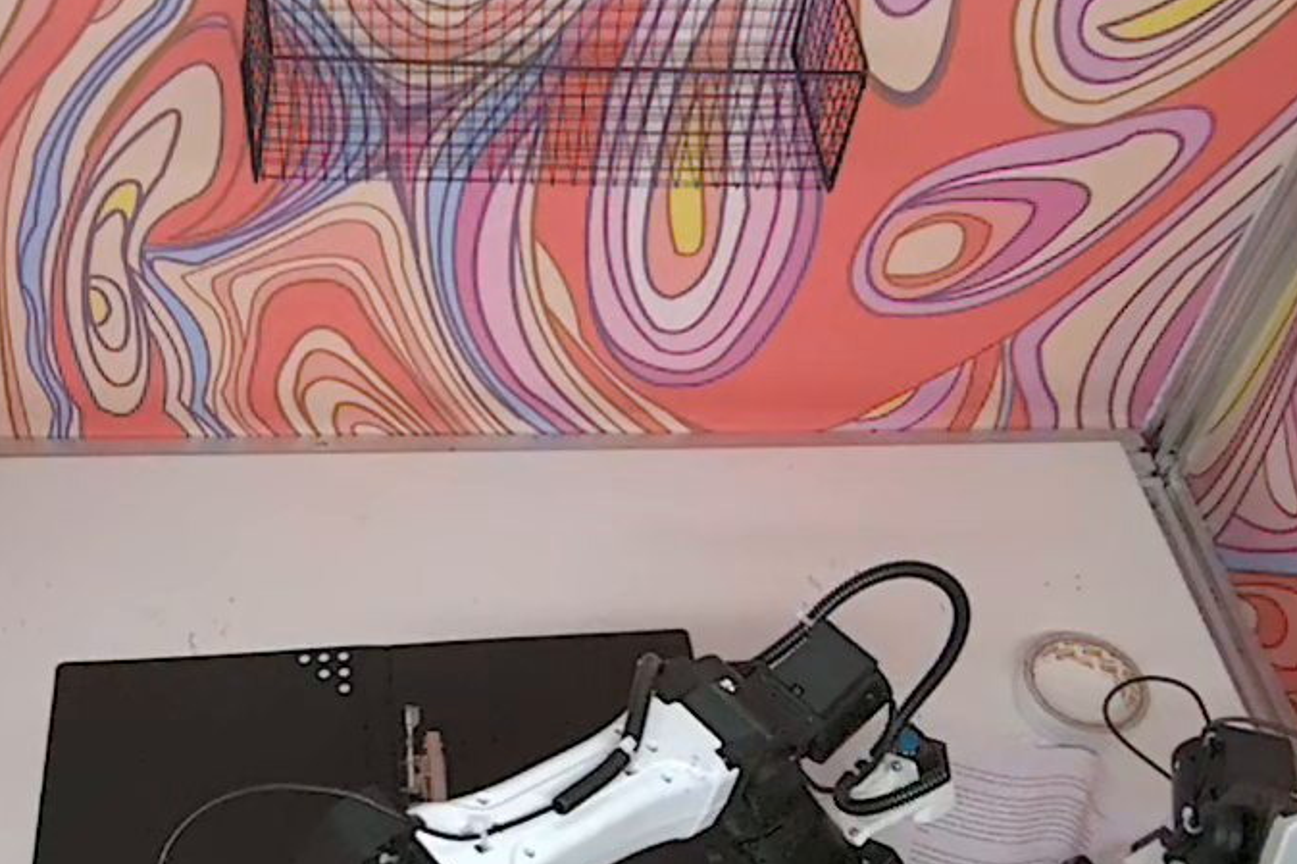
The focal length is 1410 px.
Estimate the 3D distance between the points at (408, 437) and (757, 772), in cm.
61.6
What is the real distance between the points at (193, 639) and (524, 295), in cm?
39.6
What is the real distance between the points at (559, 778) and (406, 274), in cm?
60.2
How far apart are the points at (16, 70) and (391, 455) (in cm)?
44.3
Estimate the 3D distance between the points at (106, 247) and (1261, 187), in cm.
91.0
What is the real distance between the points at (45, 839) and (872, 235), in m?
0.793
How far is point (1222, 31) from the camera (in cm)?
100.6
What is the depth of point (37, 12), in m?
0.980
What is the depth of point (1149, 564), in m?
1.178
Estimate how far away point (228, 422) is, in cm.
126.8
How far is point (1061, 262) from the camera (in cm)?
115.9
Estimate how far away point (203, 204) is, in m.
1.098
